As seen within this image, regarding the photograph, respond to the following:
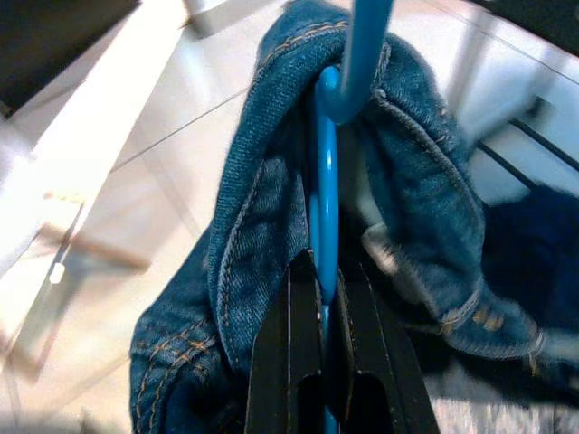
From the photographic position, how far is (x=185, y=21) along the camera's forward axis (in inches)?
48.56

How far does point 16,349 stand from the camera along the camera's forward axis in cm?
88.5

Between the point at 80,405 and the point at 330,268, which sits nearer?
the point at 330,268

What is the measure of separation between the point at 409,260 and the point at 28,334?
1066 mm

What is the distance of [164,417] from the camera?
0.323 feet

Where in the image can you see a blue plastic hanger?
(327, 198)

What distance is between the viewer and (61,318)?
903mm

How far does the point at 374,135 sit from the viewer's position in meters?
0.097

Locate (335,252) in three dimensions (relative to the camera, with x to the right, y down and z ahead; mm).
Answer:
(11, 10, 88)

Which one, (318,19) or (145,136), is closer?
(318,19)

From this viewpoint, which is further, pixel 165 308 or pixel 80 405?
pixel 80 405

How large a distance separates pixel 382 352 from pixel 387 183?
5.0 cm

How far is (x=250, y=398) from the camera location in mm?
64

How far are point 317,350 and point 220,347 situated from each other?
0.149ft

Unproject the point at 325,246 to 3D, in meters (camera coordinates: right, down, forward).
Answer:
(0.009, 0.008, 0.088)

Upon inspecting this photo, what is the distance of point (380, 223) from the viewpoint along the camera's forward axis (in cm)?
11.2

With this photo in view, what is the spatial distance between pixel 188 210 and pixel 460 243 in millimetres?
919

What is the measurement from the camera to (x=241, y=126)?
89mm
